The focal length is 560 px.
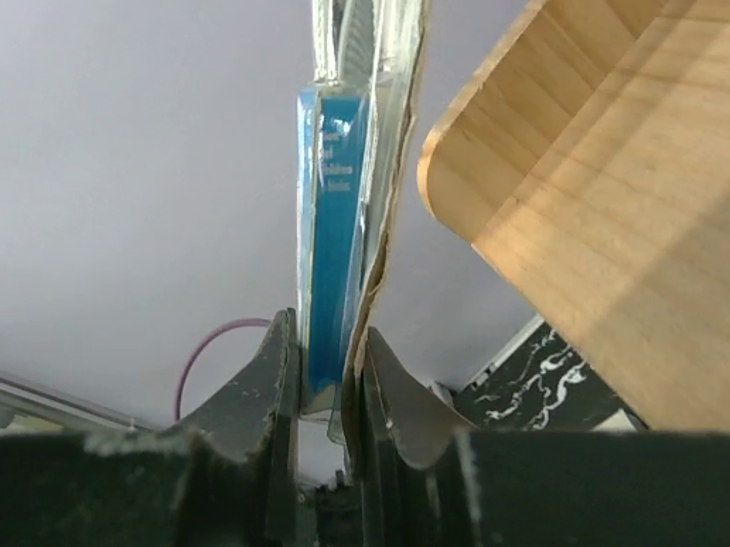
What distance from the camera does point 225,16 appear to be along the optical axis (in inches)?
21.98

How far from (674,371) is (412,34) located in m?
0.146

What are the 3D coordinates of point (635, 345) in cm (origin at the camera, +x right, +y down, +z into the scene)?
(9.4, 2.5, 19.6)

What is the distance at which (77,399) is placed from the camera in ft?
2.591

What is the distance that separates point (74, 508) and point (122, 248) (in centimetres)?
70.6

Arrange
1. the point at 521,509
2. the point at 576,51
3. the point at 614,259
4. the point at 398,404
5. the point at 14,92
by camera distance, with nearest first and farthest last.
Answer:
1. the point at 521,509
2. the point at 398,404
3. the point at 614,259
4. the point at 576,51
5. the point at 14,92

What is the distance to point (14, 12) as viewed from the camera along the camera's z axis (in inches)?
20.41

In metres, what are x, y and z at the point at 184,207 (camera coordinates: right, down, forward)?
(-0.220, -0.081, 0.663)

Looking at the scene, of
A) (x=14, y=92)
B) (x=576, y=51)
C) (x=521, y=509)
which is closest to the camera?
(x=521, y=509)

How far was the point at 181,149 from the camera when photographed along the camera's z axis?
2.048 feet

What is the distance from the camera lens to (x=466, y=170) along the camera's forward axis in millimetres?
272

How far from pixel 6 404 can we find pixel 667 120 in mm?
824

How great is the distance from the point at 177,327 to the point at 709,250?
68.5cm

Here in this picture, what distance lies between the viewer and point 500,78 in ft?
0.835

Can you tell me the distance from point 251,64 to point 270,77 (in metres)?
0.025

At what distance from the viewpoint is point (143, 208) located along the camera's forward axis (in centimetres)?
65.3

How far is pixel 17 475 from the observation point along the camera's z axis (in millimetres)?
32

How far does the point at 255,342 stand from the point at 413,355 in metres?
0.247

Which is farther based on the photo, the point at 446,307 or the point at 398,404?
the point at 446,307

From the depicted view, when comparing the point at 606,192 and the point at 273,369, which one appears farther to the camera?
the point at 606,192

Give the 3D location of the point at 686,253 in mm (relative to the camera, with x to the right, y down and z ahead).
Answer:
(112, -7, 196)

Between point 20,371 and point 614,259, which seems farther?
point 20,371

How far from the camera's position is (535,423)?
2.388 ft
